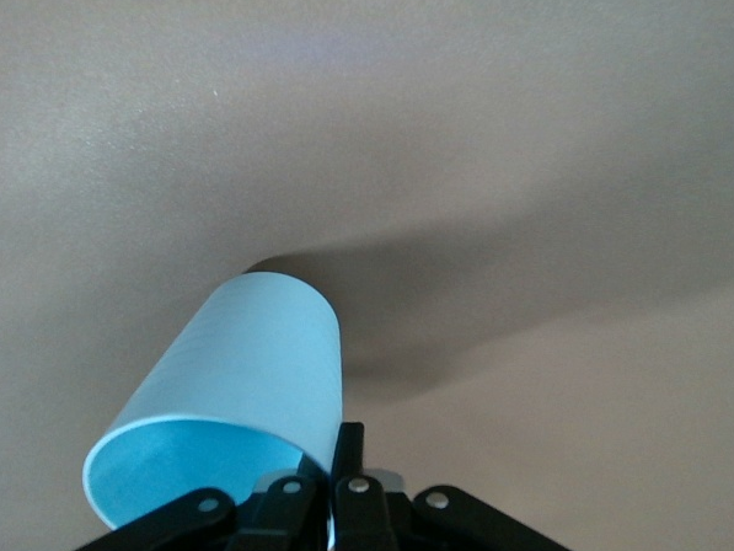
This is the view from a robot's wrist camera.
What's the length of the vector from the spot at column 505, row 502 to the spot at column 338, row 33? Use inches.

9.3 inches.

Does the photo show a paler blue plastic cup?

Yes.

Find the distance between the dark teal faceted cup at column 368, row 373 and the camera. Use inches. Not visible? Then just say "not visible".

not visible

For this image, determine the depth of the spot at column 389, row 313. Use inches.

8.1 inches.

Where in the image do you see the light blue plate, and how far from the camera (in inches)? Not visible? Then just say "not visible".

not visible

